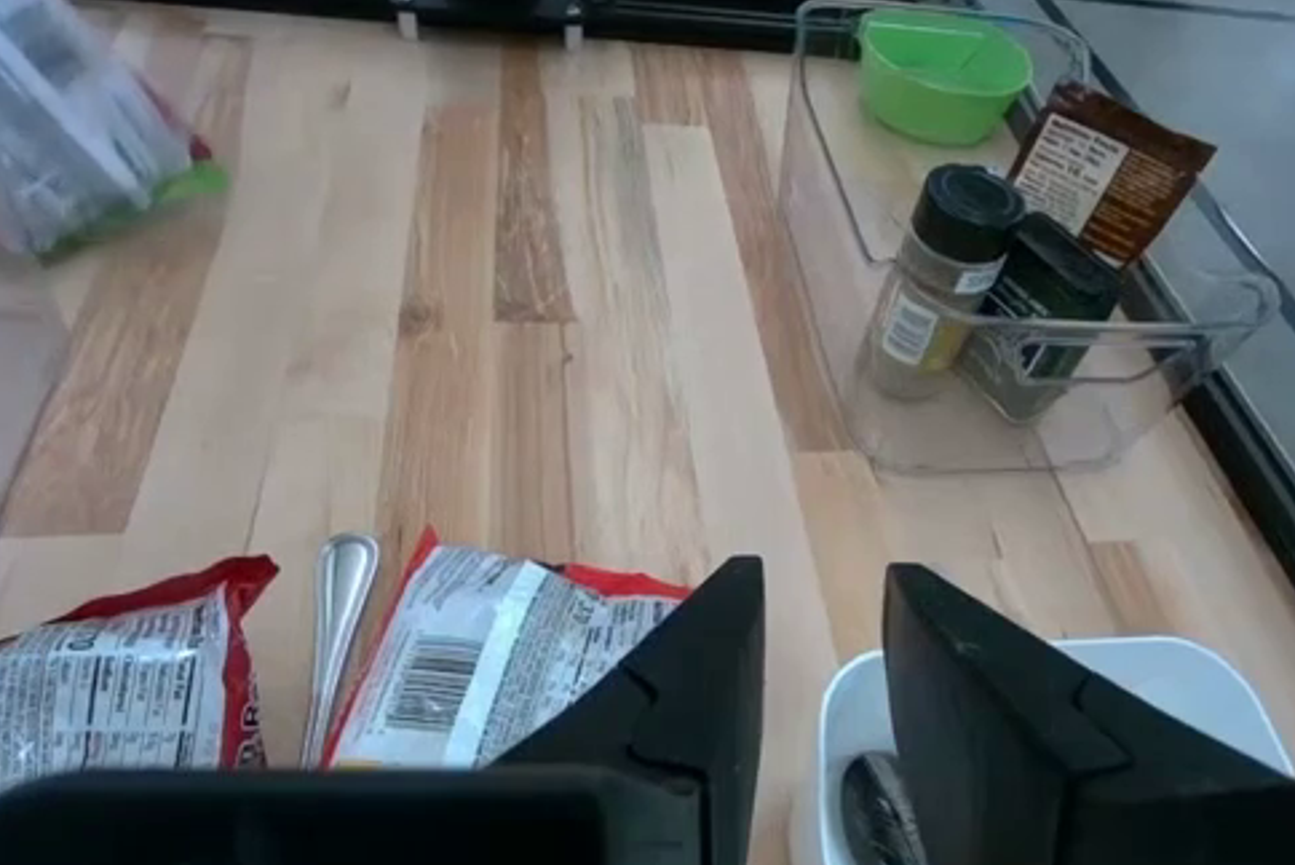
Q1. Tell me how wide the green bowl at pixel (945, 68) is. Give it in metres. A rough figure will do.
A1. 0.11 m

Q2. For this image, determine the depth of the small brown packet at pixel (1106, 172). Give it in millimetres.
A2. 421 mm

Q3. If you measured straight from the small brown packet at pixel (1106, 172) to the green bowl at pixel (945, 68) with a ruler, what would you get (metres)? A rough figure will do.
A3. 0.18 m

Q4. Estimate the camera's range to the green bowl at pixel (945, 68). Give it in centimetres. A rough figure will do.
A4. 56 cm

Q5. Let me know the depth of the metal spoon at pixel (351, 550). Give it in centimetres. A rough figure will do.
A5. 33 cm

